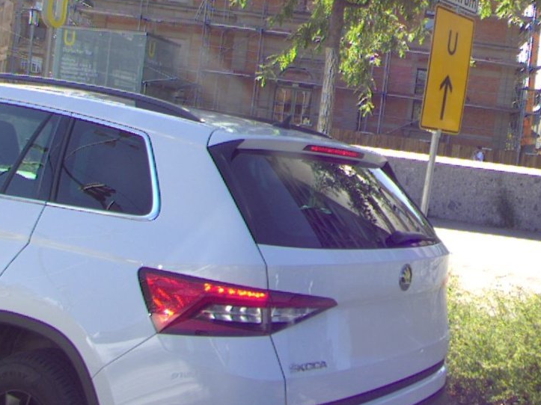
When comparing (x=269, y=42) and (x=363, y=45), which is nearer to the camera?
(x=363, y=45)

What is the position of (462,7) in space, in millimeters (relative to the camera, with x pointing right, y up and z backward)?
(1480, 1454, -5510)

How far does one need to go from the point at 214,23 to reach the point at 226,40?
1826 millimetres

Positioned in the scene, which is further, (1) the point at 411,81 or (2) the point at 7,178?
(1) the point at 411,81

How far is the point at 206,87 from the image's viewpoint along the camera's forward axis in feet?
116

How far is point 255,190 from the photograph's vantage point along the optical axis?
2.48m

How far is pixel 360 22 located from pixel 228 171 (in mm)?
4262

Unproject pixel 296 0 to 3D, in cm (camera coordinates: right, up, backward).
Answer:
(23, 164, -619)

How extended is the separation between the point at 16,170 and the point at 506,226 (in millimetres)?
13749

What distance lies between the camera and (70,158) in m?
2.86

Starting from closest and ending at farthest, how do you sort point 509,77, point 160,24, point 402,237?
point 402,237
point 509,77
point 160,24

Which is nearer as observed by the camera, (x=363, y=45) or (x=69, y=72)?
(x=363, y=45)

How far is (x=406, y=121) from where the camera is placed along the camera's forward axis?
33.7m

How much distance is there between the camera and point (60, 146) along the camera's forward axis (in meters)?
3.03

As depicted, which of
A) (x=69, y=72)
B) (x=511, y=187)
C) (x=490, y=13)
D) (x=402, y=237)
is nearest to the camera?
(x=402, y=237)

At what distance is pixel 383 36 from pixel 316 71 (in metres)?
26.6

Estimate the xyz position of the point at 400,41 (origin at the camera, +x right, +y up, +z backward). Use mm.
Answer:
(1214, 1442, -6726)

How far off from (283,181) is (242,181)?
180 mm

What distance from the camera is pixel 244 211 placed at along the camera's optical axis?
2142 mm

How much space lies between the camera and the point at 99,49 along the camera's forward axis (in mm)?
26697

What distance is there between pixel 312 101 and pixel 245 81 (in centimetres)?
320

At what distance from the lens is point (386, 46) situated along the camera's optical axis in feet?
22.2

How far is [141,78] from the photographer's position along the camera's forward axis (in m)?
26.3
